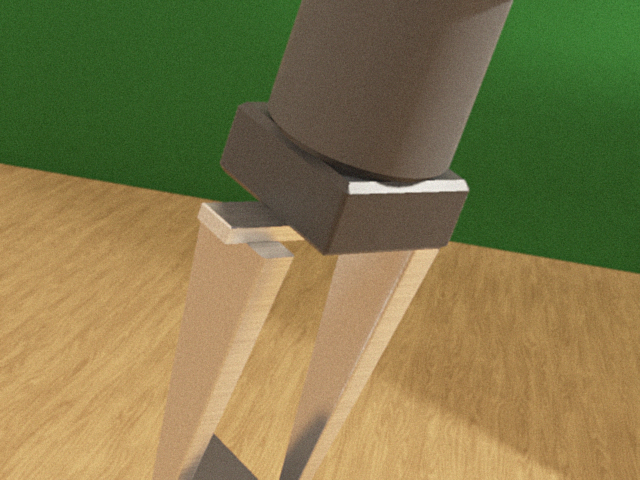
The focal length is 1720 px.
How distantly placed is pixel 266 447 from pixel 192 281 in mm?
1390

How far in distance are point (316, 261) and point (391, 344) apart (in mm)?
527

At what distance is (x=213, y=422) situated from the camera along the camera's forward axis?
1.833 feet

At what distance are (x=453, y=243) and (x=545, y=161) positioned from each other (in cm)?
23.9

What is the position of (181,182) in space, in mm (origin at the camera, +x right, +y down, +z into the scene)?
(-275, -114, 3418)

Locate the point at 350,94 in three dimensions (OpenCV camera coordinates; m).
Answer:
(0.009, -0.043, 0.508)

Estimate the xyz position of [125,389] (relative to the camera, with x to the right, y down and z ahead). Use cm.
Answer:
(-23.2, 17.9, 205.7)

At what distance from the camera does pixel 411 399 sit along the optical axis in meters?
2.210

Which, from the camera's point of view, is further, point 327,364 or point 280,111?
point 327,364

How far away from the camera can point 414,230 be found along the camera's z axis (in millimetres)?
538

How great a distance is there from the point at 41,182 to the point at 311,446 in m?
2.774

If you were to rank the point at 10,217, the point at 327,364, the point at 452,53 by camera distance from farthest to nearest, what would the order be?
1. the point at 10,217
2. the point at 327,364
3. the point at 452,53

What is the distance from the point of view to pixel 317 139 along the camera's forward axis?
517mm

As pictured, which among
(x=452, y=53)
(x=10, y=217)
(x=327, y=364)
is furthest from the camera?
(x=10, y=217)

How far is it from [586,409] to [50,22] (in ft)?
5.104

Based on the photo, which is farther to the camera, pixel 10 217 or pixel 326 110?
pixel 10 217

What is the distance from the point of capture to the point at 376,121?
51.0 centimetres

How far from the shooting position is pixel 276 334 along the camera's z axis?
2.434m

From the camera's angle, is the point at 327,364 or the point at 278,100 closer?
the point at 278,100

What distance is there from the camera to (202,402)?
0.551 m

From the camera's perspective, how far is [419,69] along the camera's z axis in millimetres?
504

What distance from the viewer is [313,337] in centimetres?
245.0

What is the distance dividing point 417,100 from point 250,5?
2869mm
